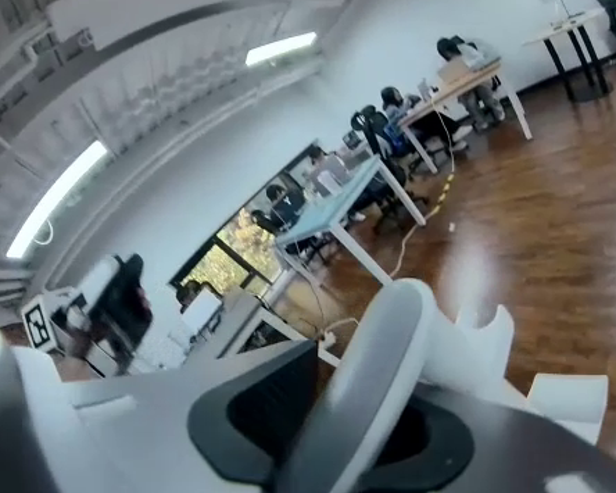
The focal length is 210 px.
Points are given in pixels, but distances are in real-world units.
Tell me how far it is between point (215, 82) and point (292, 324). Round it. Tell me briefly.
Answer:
They're about 11 ft apart.
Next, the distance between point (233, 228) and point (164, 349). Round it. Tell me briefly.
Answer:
That's roughly 6 ft.
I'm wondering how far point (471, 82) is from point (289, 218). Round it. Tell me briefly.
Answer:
I get 7 ft.
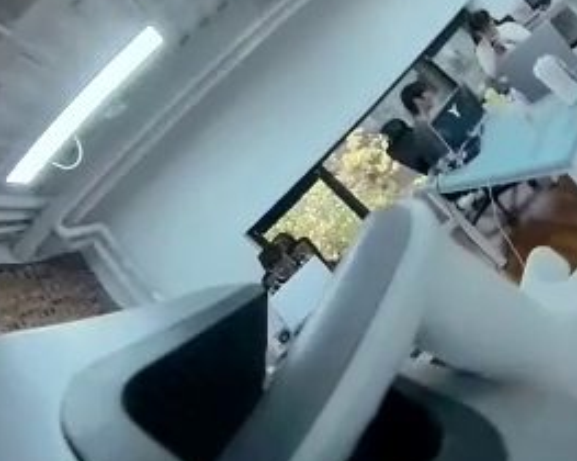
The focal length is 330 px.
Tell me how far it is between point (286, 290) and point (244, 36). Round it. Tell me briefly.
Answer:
They're about 6 ft apart.
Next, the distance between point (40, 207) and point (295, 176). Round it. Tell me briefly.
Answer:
That's roughly 7 ft.
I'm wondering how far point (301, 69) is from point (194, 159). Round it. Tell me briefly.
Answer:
I get 4 ft.
